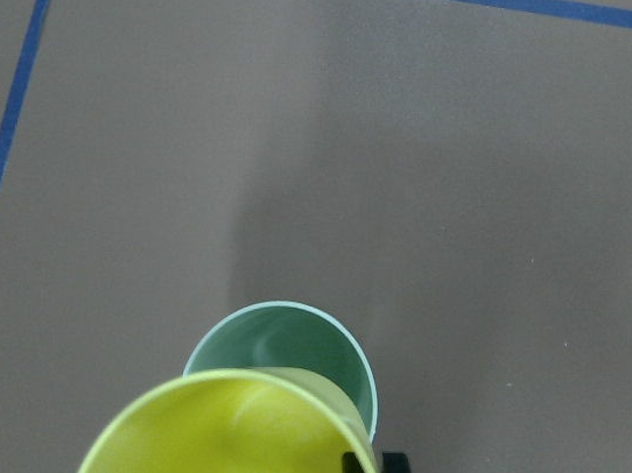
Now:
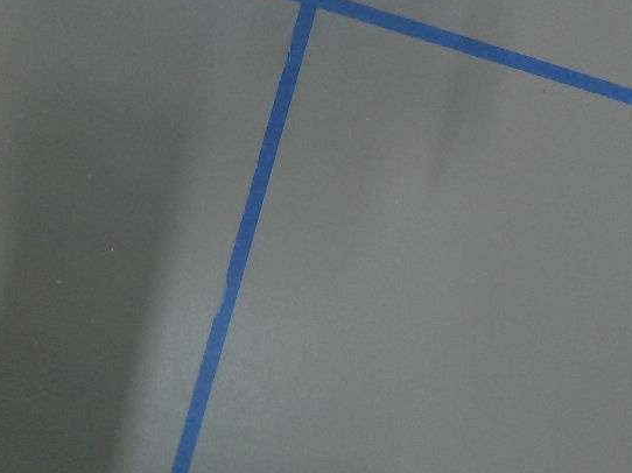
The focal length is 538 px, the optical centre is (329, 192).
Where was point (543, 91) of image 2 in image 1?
out of view
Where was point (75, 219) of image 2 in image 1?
[521, 309]
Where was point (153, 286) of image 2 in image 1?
[615, 385]
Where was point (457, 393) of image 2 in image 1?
out of view
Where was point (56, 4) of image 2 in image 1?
[484, 81]
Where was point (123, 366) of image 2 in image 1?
out of view
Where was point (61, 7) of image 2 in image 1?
[489, 84]
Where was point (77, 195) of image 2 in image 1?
[522, 282]
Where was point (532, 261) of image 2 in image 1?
out of view
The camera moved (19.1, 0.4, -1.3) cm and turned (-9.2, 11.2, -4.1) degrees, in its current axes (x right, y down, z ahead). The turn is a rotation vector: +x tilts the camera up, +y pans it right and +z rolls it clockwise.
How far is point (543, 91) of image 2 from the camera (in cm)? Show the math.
In image 1: out of view, so can't triangulate
Estimated depth ≈ 35.2 cm
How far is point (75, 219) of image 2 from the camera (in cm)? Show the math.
In image 1: (521, 309)
Lens distortion: small
Corrected for the turn = (521, 309) rotated by (9.2, -11.2, 4.1) degrees = (401, 226)
Disparity in x = 401 − 75 = 326 px
Pixels from centre = 401 − 329 = 72 px
Depth = (focal length × move right − pixels from centre × move ahead) ÷ disparity = (538 × 19.1 − 72 × (-1.3)) ÷ 326 = (10275.8 − (-93.6)) ÷ 326 = 10369.4 ÷ 326 = 31.8 cm
